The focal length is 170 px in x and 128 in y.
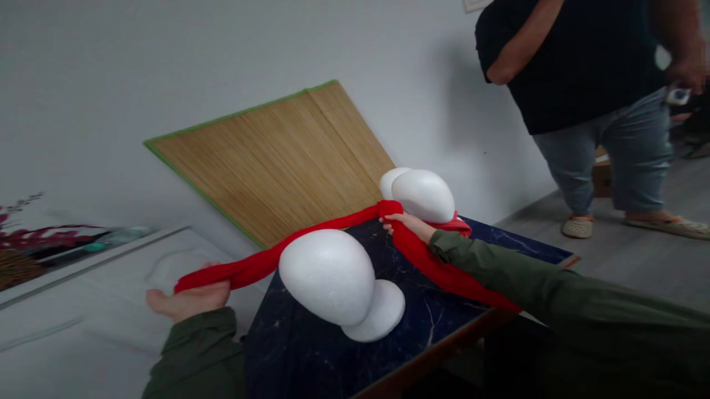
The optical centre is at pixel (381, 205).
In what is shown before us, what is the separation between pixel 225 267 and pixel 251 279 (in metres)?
0.06

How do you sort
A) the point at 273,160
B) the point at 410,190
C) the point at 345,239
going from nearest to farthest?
the point at 345,239 < the point at 410,190 < the point at 273,160

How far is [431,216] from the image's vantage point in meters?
0.47

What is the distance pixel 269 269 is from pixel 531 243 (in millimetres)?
594

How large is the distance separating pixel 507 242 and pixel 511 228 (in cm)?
127.6

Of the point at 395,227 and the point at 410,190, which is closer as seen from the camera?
the point at 395,227

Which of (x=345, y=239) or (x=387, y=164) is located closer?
(x=345, y=239)

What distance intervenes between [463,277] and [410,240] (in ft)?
0.43

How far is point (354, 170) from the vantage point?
2.914ft

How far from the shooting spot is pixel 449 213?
478mm

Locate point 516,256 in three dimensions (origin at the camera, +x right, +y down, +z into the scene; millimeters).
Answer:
(208, 105, 269)

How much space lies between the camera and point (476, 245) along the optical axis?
0.962ft

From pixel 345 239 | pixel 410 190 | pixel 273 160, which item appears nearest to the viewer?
pixel 345 239

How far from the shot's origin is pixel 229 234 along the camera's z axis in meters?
0.82

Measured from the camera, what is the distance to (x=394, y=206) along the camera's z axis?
15.82 inches

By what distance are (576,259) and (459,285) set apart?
0.886 feet

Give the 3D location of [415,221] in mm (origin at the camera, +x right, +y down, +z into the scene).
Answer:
(68, 44, 349)

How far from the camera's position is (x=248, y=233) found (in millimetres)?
846

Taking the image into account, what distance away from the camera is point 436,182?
1.547 feet

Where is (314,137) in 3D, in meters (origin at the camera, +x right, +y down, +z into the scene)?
(-0.310, -0.417, 0.812)

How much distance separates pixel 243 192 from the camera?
779 millimetres

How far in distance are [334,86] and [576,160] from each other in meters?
1.26
